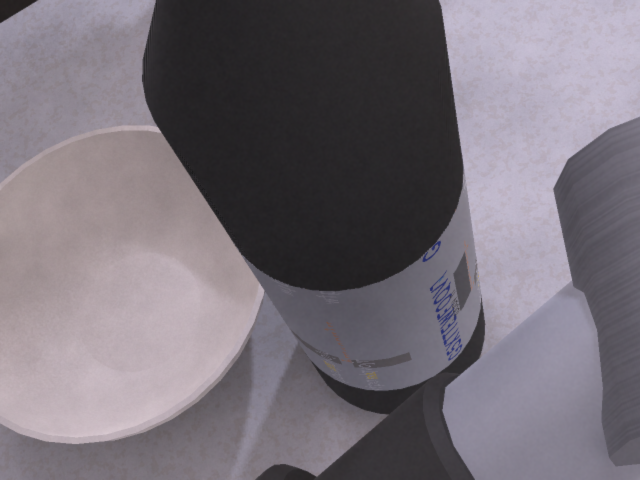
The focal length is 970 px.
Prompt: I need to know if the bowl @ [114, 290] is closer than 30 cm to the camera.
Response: nope

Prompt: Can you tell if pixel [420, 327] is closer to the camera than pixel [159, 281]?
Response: yep

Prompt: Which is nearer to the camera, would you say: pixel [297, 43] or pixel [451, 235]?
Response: pixel [297, 43]

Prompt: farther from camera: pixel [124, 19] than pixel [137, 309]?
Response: yep

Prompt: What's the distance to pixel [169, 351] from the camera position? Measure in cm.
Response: around 50 cm

